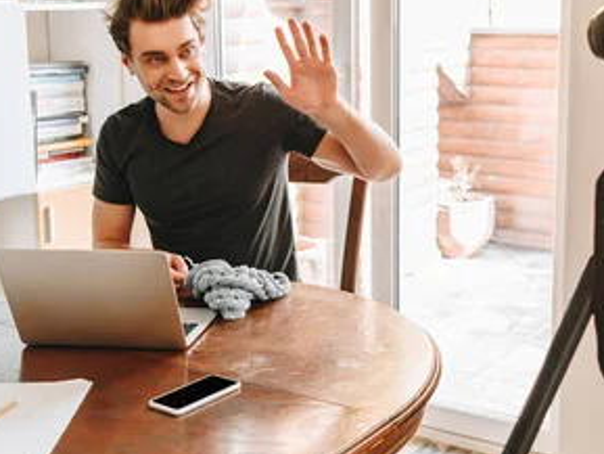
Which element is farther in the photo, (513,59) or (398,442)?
(513,59)

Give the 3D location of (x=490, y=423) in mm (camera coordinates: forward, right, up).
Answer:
(2583, 510, -531)

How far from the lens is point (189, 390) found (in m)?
1.31

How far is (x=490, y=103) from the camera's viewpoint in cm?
254

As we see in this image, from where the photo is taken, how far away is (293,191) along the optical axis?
300 cm

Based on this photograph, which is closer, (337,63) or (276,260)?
(276,260)

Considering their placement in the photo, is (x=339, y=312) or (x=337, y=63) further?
(x=337, y=63)

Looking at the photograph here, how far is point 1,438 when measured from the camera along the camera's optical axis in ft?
3.93

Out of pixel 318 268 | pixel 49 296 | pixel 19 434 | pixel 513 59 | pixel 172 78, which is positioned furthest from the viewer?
pixel 318 268

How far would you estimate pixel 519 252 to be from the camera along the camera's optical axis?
102 inches

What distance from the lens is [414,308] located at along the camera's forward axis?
9.24 feet

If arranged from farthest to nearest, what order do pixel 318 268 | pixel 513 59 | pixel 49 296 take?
1. pixel 318 268
2. pixel 513 59
3. pixel 49 296

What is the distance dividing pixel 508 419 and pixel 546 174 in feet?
2.19

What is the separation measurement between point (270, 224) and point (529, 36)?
0.88m

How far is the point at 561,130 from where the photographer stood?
212cm

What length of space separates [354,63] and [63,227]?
101 centimetres

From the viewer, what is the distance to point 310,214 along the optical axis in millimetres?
2958

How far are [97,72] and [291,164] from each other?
107 centimetres

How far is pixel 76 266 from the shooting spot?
1415mm

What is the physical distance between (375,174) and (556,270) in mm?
565

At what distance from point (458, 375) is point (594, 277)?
4.93ft

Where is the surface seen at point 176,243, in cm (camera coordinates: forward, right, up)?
(210, -27, -4)

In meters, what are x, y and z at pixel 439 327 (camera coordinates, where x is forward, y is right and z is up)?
(2.81, 0.41, -0.30)
